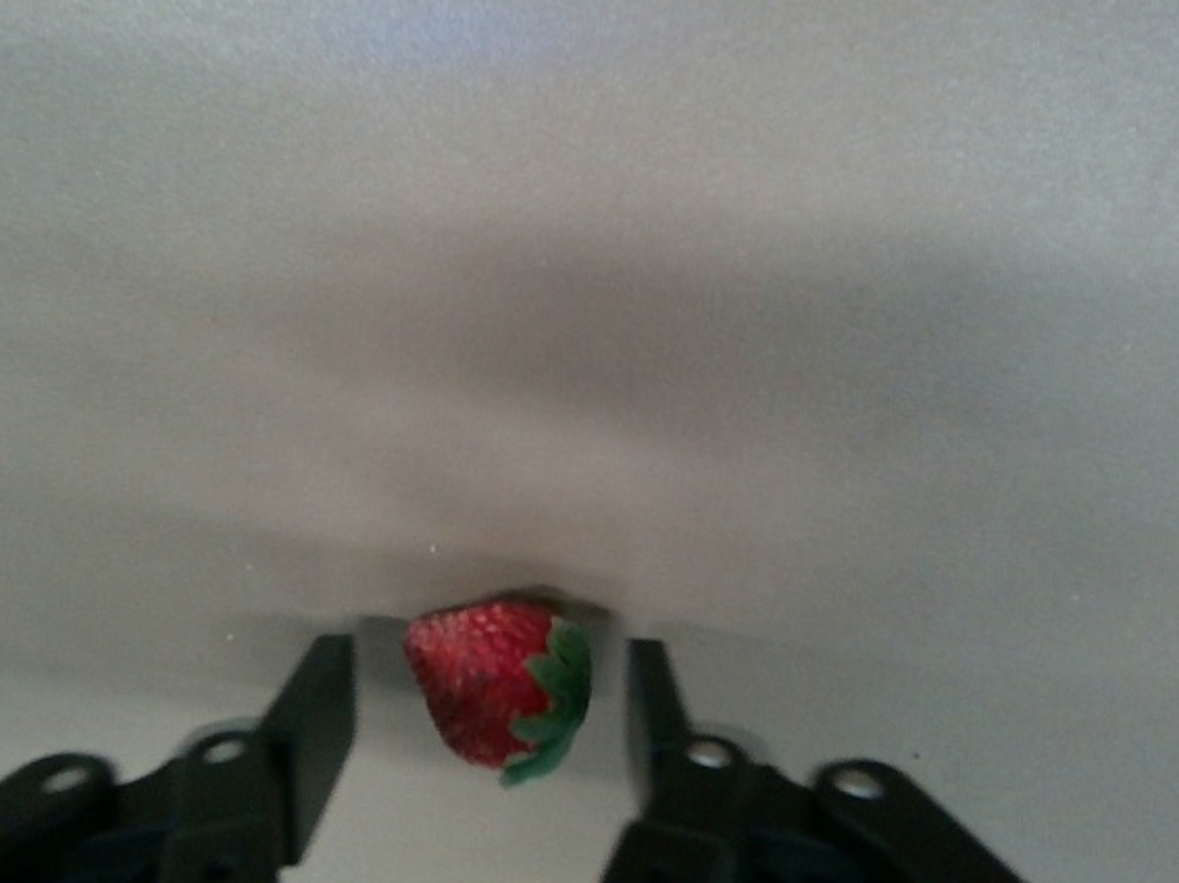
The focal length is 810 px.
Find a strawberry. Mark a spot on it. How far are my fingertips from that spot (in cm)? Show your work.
Where the fingertips would meet: pixel (495, 679), depth: about 16.4 cm
Strawberry: pixel (498, 665), depth: about 13.8 cm
Forward = object depth - fingertip depth = 13.8 - 16.4 = -2.6 cm
Right of the fingertips: about 0.2 cm
Down from the fingertips: about -1.2 cm
Straight-line distance = sqrt(forward^2 + right^2 + down^2) = sqrt((-2.6)^2 + 0.2^2 + (-1.2)^2) = 2.9 cm
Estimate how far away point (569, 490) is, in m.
0.153
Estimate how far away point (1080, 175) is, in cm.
13.5
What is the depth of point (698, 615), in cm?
16.2
